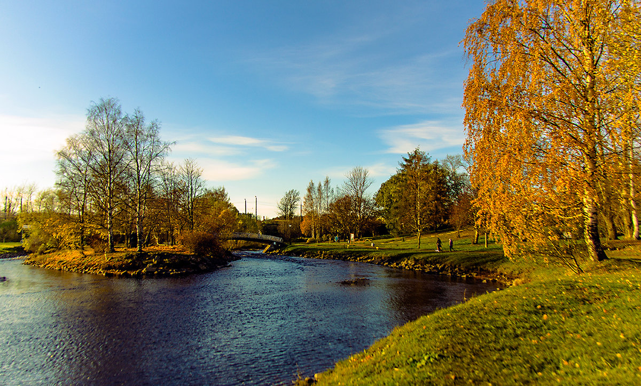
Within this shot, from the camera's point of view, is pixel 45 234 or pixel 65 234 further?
pixel 45 234

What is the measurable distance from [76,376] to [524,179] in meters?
18.6

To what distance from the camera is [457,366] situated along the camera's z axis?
6984mm

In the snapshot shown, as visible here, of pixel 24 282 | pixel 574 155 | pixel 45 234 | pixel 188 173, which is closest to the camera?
pixel 574 155

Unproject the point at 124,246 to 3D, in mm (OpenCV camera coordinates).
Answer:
(-26869, 7368, 44875)

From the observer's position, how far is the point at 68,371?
418 inches

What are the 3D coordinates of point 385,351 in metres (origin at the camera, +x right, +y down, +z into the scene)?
(1.76, 4.29, 8.85)

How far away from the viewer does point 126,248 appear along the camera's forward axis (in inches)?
1594

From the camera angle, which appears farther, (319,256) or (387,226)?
(387,226)

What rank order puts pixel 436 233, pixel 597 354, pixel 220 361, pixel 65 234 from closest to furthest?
pixel 597 354, pixel 220 361, pixel 65 234, pixel 436 233

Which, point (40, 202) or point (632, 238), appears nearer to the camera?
point (632, 238)

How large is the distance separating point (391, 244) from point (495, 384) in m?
49.1

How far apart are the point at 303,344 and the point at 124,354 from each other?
6505mm

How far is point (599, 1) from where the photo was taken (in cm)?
1491

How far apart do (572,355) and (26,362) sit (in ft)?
53.6

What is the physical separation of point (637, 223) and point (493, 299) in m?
24.5

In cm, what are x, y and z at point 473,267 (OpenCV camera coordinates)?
(1389, 676, 2967)

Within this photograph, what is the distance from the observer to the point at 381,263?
1555 inches

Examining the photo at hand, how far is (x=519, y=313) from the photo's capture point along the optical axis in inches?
396

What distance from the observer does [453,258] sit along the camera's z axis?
32750 mm

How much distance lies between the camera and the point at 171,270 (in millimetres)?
32188

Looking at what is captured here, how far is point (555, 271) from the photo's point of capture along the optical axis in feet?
69.9

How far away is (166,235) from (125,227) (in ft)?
42.7
